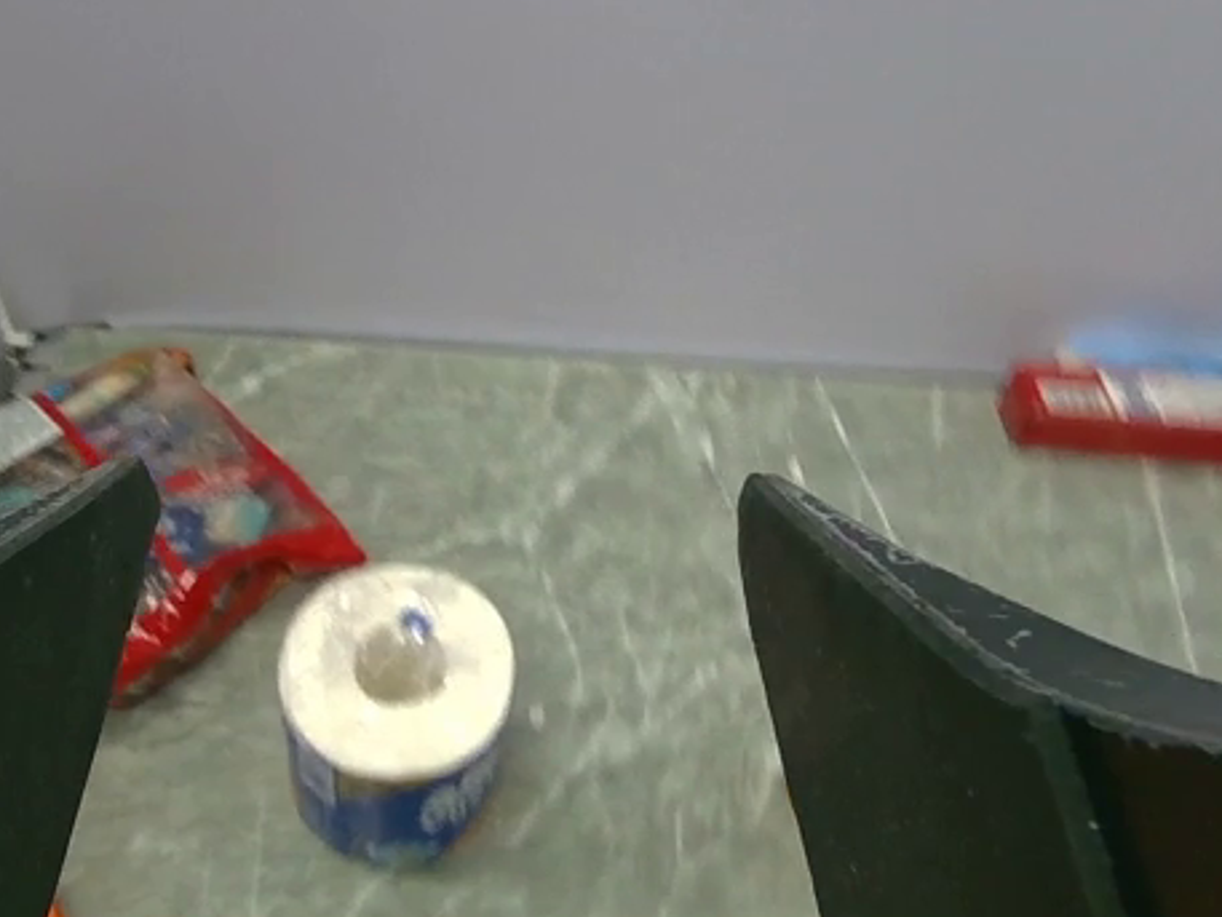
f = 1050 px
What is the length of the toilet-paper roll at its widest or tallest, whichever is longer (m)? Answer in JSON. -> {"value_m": 0.140}
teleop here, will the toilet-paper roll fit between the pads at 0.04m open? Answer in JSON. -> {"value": false}
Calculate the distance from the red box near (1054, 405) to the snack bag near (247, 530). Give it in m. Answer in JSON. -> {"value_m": 0.535}
